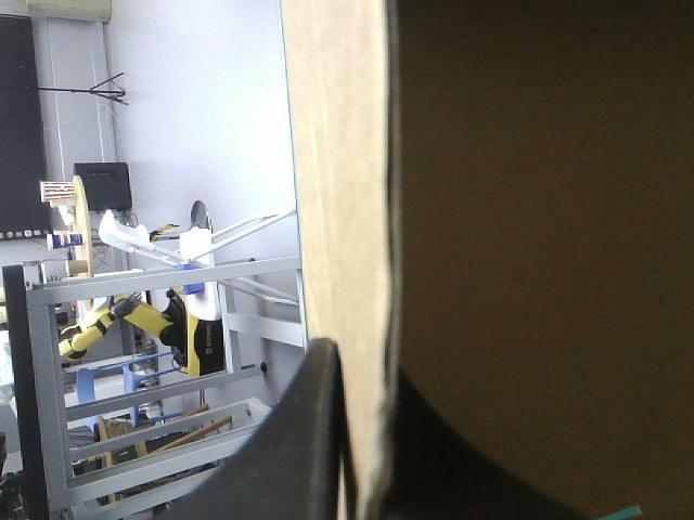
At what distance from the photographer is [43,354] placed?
3.499 feet

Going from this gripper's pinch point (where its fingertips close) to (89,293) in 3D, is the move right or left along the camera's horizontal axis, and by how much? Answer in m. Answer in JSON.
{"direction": "left", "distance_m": 0.525}

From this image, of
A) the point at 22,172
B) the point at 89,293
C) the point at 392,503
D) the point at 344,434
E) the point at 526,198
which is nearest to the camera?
the point at 392,503

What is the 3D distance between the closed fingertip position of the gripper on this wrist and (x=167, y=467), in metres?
1.33

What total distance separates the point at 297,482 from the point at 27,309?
45.73 inches

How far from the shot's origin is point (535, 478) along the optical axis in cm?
15.2

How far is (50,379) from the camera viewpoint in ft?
3.51

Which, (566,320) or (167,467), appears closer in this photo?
(566,320)

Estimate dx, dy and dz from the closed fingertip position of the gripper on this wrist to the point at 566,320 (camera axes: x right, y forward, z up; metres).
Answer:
(0.061, 0.032, 0.007)

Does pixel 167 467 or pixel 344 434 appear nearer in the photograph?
pixel 344 434

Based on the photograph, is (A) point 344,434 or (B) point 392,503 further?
(A) point 344,434

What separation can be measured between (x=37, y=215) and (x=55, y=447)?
11.177 ft

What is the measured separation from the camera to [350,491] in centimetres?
8.5

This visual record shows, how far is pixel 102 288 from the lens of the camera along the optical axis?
1.13 meters

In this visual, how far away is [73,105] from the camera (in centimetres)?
415.3

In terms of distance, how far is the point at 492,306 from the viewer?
0.15 meters

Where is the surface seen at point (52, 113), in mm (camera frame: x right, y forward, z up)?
(-2181, 4074, 906)

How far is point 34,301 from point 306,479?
3.833 feet

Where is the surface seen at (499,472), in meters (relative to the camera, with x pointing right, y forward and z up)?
(0.019, 0.067, -0.030)

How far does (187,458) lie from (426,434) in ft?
4.54

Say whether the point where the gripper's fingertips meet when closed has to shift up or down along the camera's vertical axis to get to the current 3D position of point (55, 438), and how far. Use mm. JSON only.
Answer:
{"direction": "down", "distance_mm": 373}

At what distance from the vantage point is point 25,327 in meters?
1.02

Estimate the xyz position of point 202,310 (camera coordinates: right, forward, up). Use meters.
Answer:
(-0.503, 1.927, -0.277)

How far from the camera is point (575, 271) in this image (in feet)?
0.50

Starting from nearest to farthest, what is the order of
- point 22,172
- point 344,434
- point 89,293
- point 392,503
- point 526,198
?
point 392,503 → point 344,434 → point 526,198 → point 89,293 → point 22,172

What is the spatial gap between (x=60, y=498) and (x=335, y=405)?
1.23 metres

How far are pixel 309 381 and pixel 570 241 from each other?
95 mm
